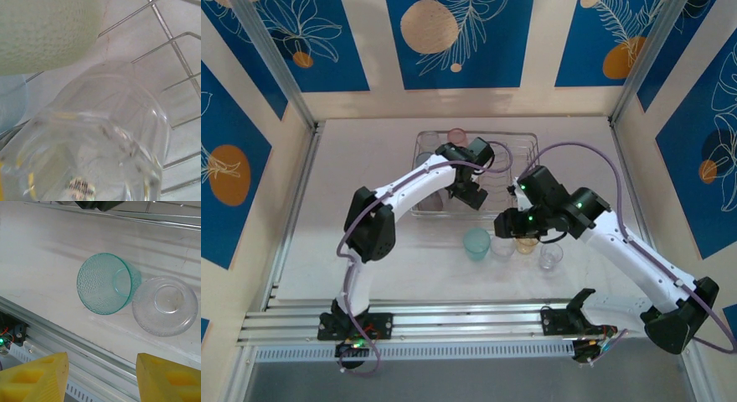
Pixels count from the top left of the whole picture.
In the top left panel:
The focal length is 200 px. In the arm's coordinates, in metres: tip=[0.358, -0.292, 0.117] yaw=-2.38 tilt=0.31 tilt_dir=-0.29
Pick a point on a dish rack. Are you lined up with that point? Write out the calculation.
Dish rack: at (177, 52)
Spot straight below the gripper: (111, 162)
Offset right in the picture ≈ 0.041 m
Offset up in the picture ≈ 0.049 m
Picture right, in the arm's axes = (cos(yaw), sin(yaw)) = (cos(-2.38), sin(-2.38)) = (-0.724, -0.690)
Picture up, in the arm's axes = (-sin(yaw), cos(yaw)) = (0.690, -0.724)
Move = offset right * picture right + offset up * picture up = 0.041 * (-0.724, -0.690) + 0.049 * (0.690, -0.724) = (0.004, -0.064) m
Target = tip + move = (0.358, -0.292) + (0.004, -0.064) = (0.362, -0.356) m
Distance to move = sqrt(0.004^2 + (-0.064)^2) = 0.064 m
Lined up (within 0.02 m)? 0.064 >= 0.02, so no
